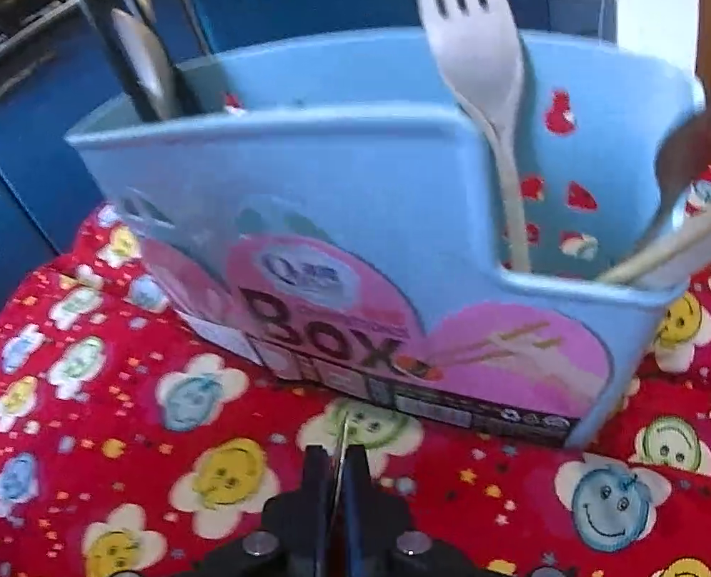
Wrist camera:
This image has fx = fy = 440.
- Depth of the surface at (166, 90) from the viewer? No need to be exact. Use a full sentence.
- Along the camera's viewing axis, the surface at (166, 90) is 15cm out.
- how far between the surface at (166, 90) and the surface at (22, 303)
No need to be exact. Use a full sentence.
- Measured point to point, the surface at (166, 90) and the surface at (22, 303) are 22cm apart.
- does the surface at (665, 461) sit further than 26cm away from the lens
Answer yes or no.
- no
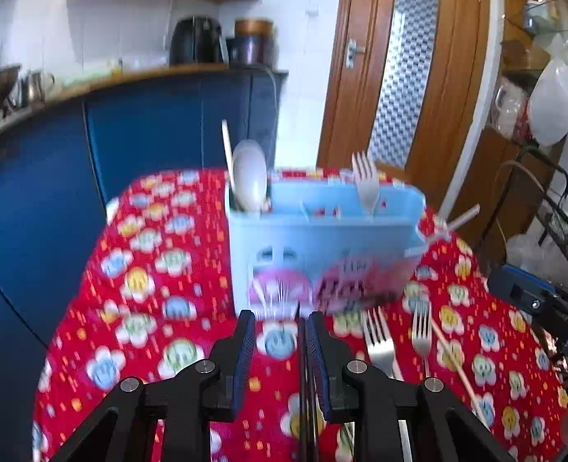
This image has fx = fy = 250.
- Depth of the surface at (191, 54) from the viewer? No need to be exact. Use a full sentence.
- Along the camera's viewing axis, the surface at (191, 54) is 89cm out.
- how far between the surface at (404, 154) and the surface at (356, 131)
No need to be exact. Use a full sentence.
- Measured point to point, the surface at (404, 154) and the surface at (356, 131) are 32cm apart.
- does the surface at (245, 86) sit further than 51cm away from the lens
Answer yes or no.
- yes
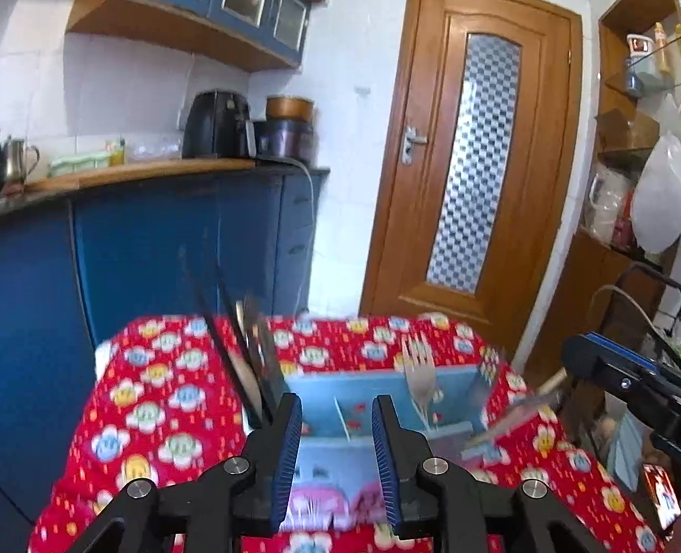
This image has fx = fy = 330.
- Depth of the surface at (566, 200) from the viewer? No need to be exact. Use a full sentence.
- Along the camera's viewing axis, the surface at (566, 200) is 123cm out.
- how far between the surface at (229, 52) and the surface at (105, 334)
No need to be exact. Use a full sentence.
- Measured point to point, the surface at (229, 52) and the surface at (105, 334) are 125cm apart.
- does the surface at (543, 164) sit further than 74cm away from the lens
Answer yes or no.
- yes
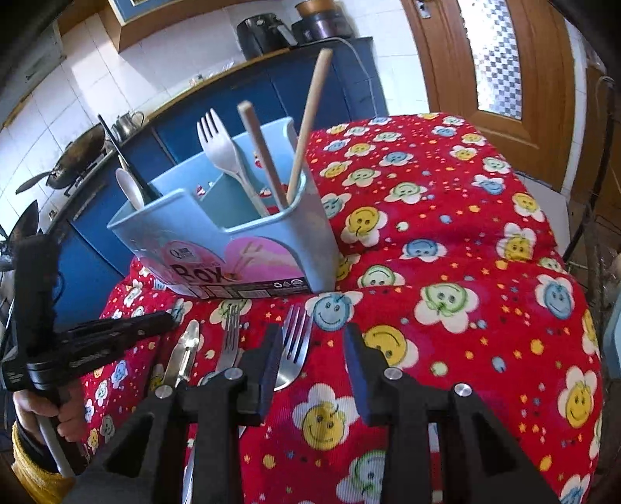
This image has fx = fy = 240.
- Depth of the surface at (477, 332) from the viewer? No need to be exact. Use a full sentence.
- Along the camera's viewing axis, the surface at (477, 332) is 11cm out.
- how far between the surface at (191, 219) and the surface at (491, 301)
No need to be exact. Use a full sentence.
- Measured point to point, the surface at (191, 219) and the surface at (491, 301) are 19cm apart.
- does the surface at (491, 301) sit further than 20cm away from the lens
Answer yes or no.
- no
